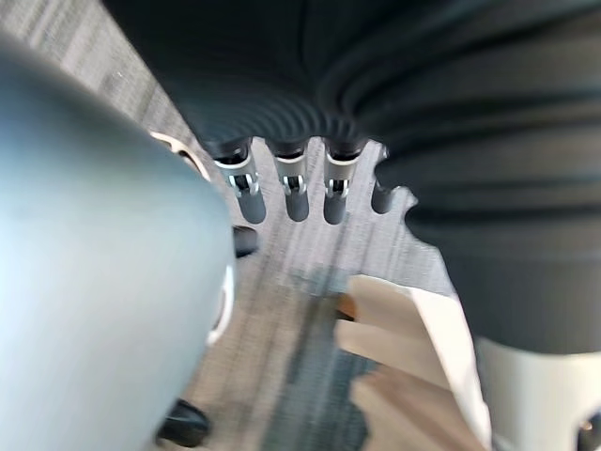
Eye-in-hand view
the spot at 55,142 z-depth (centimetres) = 6.1
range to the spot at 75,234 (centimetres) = 6.2
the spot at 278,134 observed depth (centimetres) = 9.5
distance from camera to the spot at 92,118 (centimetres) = 6.8
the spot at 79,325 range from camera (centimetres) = 6.1
